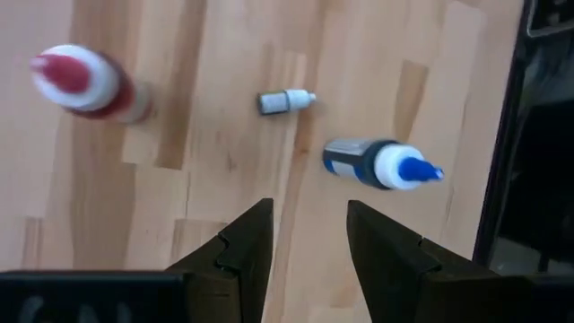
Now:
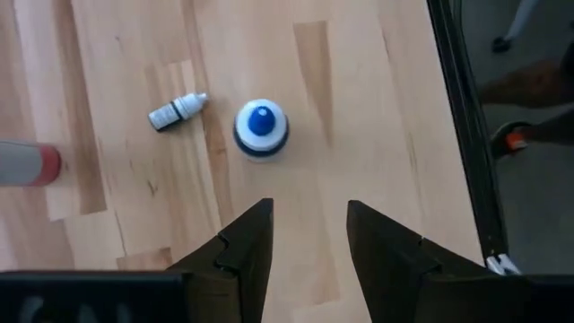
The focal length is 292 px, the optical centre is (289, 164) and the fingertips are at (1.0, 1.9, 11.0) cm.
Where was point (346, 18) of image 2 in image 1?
[445, 72]
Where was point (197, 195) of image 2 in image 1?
[270, 185]
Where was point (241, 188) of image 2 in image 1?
[310, 192]
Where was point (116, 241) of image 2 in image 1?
[180, 203]
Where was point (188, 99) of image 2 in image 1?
[301, 94]
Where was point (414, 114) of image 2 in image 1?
[461, 175]
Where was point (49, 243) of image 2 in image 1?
[114, 184]
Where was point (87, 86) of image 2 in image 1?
[202, 39]
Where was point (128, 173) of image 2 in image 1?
[213, 141]
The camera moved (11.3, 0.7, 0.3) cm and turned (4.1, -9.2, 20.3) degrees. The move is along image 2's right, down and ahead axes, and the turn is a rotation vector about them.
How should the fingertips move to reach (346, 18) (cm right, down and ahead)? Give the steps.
In image 1: (445, 72)
Lens distortion: small
Corrected for the turn = (445, 72) rotated by (-4.1, 9.2, -20.3) degrees = (462, 27)
Disparity in x = 462 - 346 = 116 px
Pixels from centre = 462 - 289 = 173 px
Depth = (focal length * move right - pixels from centre * move ahead) / disparity = (292 * 11.3 - 173 * 0.3) / 116 = (3299.6 - 51.9) / 116 = 3247.7 / 116 = 28.0 cm
Right of the camera: about 5.5 cm
Down from the camera: about -14.2 cm
Offset = (right, down, depth) - fingertips = (5.5, -14.2, 28.0) - (1.0, 1.9, 11.0) = (4.5, -16.1, 17.0) cm
Would the fingertips close on that exact spot? no
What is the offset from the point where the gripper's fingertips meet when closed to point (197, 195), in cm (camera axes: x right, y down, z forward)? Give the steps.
In image 1: (270, 185)
Lens distortion: small
Corrected for the turn = (270, 185) rotated by (-4.1, 9.2, -20.3) degrees = (328, 203)
Disparity in x = 328 - 197 = 131 px
Pixels from centre = 328 - 289 = 39 px
Depth = (focal length * move right - pixels from centre * move ahead) / disparity = (292 * 11.3 - 39 * 0.3) / 131 = (3299.6 - 11.7) / 131 = 3287.9 / 131 = 25.1 cm
Right of the camera = (x - centre x) * depth / focal length = (197 - 289) * 25.1 / 292 = -7.9 cm
Down from the camera = (y - centre y) * depth / focal length = (195 - 164) * 25.1 / 292 = 2.7 cm
Offset = (right, down, depth) - fingertips = (-7.9, 2.7, 25.1) - (1.0, 1.9, 11.0) = (-8.9, 0.8, 14.1) cm
Would the fingertips close on that exact spot? no
